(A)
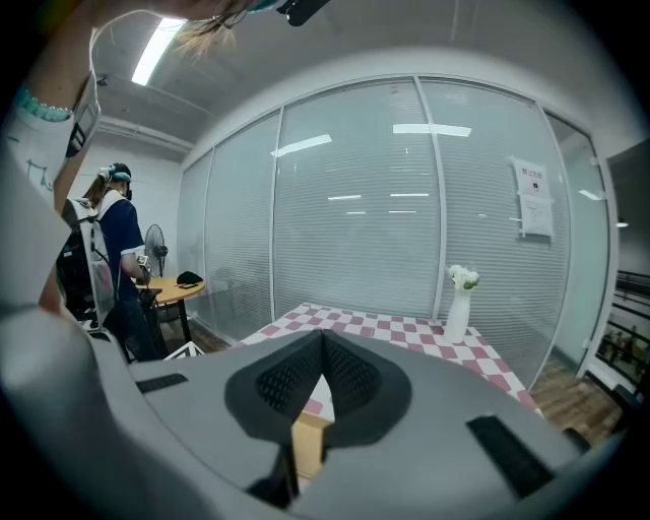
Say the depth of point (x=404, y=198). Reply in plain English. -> The camera is 0.745 m from point (x=404, y=198).
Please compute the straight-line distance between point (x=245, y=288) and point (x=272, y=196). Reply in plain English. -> It comes to 0.814 m.
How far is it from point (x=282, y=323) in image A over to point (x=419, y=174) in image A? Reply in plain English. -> Around 1.064 m.
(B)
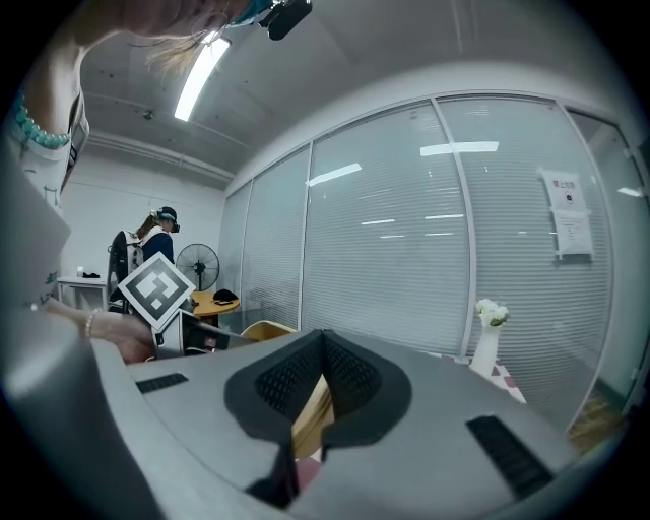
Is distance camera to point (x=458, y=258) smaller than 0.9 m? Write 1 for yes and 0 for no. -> 1
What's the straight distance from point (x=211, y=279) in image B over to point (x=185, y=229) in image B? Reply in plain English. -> The distance is about 0.982 m.
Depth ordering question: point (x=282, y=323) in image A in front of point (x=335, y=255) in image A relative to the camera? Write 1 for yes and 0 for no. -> 1
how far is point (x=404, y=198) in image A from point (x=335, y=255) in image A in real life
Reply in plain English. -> Around 0.507 m.
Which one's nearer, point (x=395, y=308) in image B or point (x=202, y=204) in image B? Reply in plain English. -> Looks like point (x=395, y=308) in image B.
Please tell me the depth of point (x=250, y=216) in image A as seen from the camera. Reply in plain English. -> I'd say 1.161 m.
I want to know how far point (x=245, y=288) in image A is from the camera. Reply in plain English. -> 1.241 m or so.
